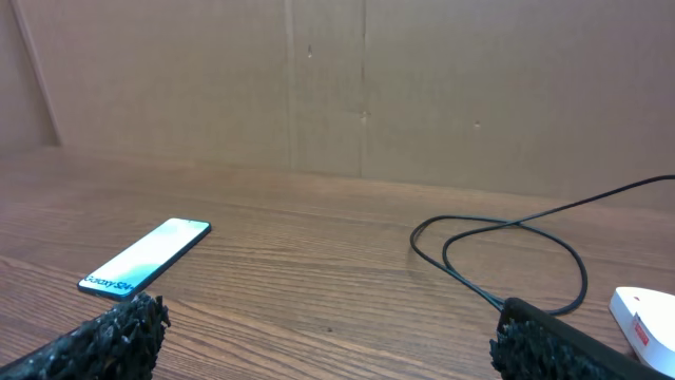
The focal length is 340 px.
> Which side would I find the phone on relative to my fingers, left or right?
I'd say left.
> How far forward, along the gripper's axis, is the phone from the tips of the jaws? A rough figure will do.
0.25 meters.
